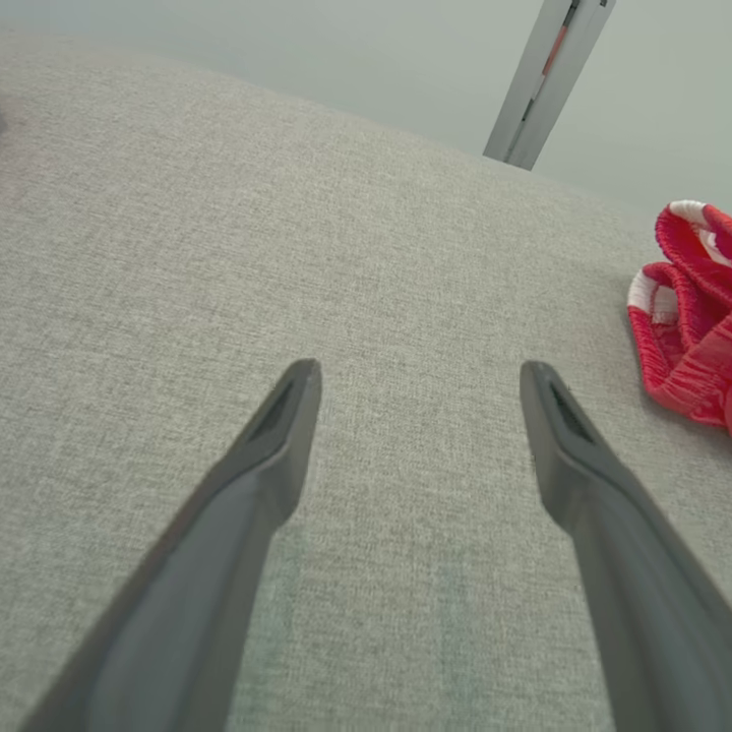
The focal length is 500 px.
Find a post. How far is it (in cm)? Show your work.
Location: (548, 71)
Edge pixels: (518, 62), (572, 89)
Span in pixels = √((572 - 518)² + (89 - 62)²) = 60 px
Actual span ≈ 7.7 cm
Distance = focal length × actual span / span in pixels = 500 × 7.7 / 60 = 64.2 cm
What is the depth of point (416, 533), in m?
0.150
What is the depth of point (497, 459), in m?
0.176
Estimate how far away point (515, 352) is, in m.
0.215
